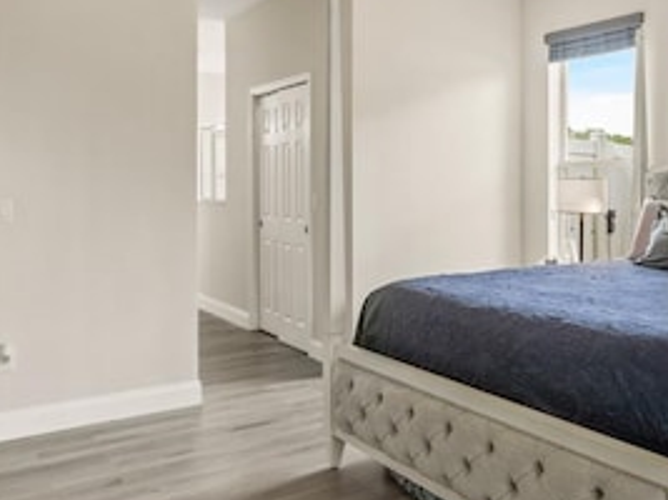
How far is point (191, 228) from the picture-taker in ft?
14.5

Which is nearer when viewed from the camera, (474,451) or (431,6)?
(474,451)

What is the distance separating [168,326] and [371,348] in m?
1.64

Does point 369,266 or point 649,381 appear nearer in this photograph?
point 649,381

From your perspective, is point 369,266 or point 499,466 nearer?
point 499,466

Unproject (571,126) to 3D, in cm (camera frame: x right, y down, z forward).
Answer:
(172, -90, 510)

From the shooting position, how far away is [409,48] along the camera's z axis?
4969mm

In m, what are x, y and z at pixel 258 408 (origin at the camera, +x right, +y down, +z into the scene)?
(-0.36, 0.85, 4.33)

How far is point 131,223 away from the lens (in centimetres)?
429

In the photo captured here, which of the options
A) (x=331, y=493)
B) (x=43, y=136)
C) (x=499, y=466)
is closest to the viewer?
(x=499, y=466)

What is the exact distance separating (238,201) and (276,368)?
2.04m

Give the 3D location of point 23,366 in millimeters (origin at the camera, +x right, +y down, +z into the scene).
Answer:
(-1427, 538, 4094)

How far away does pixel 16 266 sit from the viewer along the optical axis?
4.05 meters

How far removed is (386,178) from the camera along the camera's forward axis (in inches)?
195

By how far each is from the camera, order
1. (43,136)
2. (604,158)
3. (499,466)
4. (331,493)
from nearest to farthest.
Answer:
1. (499,466)
2. (331,493)
3. (43,136)
4. (604,158)

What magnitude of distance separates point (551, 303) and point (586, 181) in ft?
6.57

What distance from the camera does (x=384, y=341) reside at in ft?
9.93

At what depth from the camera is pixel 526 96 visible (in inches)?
211

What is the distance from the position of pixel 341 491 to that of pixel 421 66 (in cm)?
299

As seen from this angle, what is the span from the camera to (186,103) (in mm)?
4352

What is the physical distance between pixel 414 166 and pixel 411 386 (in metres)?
2.57

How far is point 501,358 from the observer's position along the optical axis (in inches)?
92.0

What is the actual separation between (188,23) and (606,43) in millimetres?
2591
